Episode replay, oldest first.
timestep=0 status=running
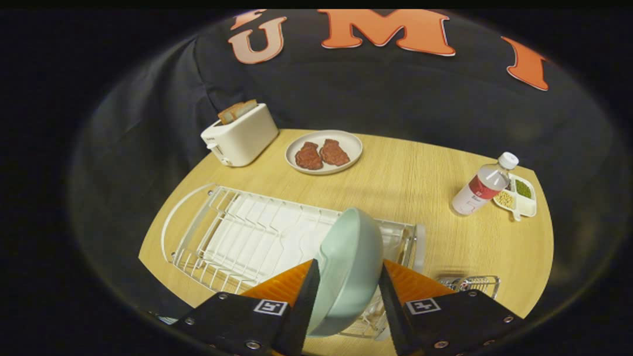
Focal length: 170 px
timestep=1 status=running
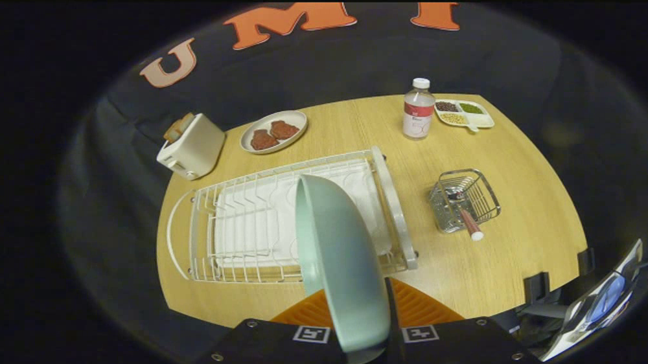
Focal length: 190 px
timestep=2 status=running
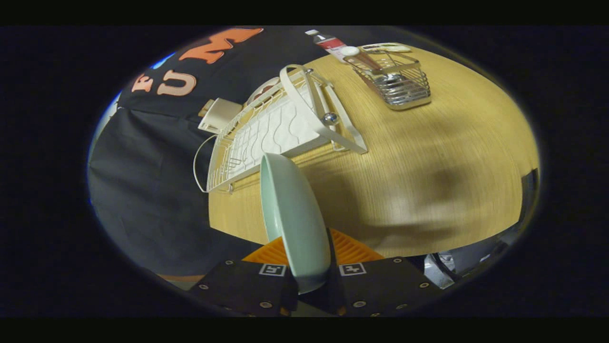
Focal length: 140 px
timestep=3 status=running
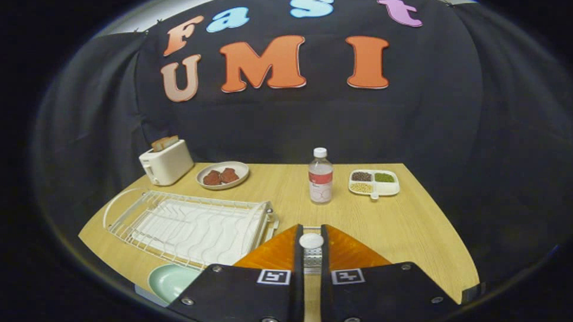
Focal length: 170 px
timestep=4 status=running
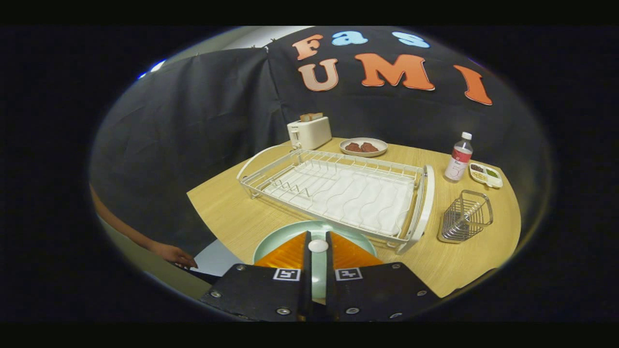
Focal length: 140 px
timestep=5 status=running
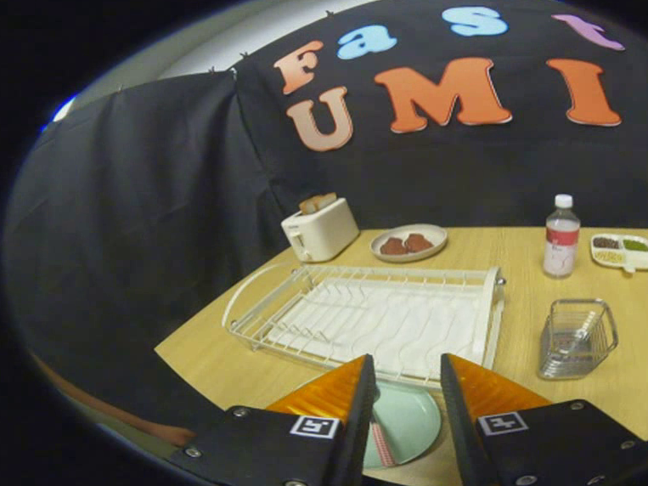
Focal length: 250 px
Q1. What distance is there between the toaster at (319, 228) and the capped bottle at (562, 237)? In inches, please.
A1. ~22.3 inches

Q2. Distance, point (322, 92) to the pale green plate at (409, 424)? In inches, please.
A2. ~35.3 inches

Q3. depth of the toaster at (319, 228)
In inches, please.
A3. ~26.4 inches

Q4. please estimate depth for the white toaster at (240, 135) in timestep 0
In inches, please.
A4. ~16.6 inches

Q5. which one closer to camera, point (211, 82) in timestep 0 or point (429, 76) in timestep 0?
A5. point (429, 76) in timestep 0

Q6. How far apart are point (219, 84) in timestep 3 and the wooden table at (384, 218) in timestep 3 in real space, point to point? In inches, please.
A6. ~29.8 inches

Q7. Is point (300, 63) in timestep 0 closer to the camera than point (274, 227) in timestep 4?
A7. no

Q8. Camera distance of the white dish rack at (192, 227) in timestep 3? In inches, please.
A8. ~15.0 inches

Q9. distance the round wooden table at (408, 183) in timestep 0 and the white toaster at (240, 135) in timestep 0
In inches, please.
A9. ~17.0 inches

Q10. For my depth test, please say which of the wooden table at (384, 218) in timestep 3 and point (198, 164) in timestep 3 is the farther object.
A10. point (198, 164) in timestep 3

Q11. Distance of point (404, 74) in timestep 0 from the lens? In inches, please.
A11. ~13.6 inches

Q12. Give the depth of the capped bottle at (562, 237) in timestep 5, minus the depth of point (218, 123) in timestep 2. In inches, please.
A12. -8.4 inches

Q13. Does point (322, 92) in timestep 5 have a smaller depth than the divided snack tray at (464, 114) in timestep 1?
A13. no

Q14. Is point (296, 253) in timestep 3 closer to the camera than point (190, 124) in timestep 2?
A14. yes

